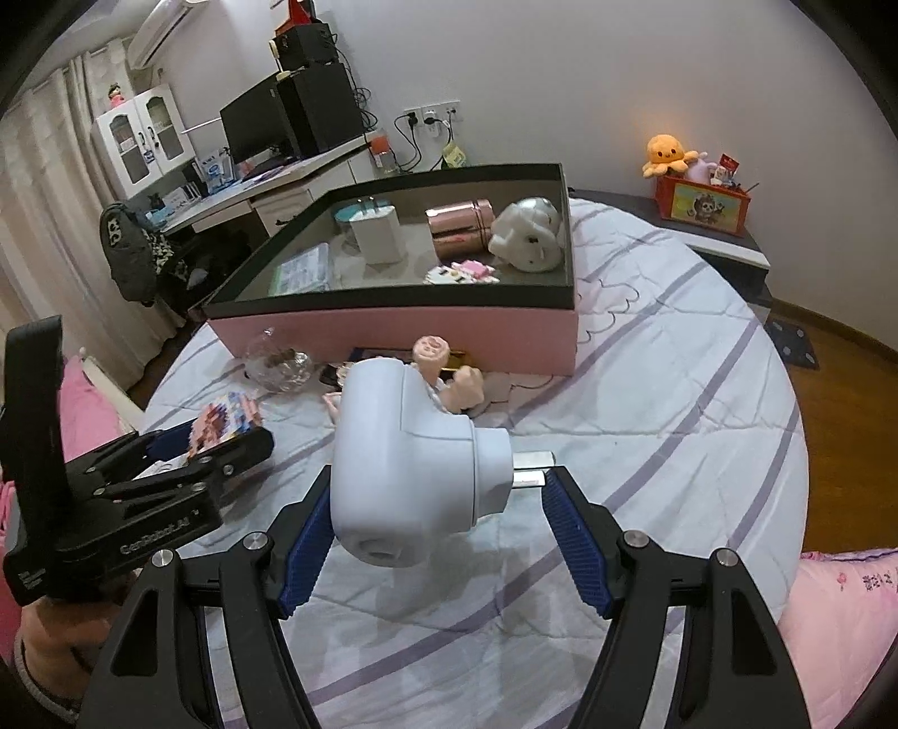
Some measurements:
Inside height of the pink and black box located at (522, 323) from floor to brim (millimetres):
52
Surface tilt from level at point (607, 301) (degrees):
0
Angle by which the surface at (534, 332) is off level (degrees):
89
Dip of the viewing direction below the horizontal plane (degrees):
45
